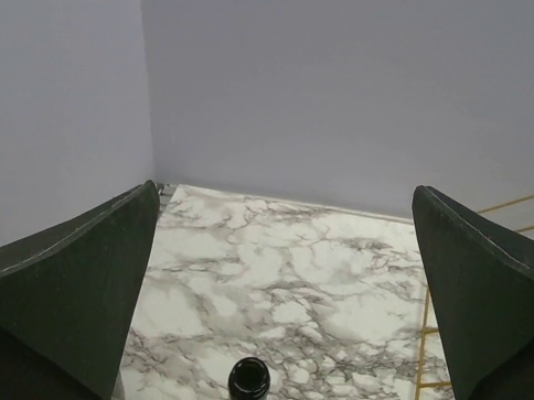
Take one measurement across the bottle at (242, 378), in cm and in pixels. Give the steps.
Actual span ≈ 2.8 cm
Edge pixels: (228, 378), (269, 378)
Span in the image = 269 - 228 = 41 px
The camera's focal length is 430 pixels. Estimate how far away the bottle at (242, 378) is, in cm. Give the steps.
Depth = focal length * actual span / span in the image = 430 * 2.8 / 41 = 29.4 cm
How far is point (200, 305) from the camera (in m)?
0.658
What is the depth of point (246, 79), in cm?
75.8
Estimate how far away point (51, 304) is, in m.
0.087
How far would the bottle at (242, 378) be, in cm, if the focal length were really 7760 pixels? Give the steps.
Depth = focal length * actual span / span in the image = 7760 * 2.8 / 41 = 530.0 cm
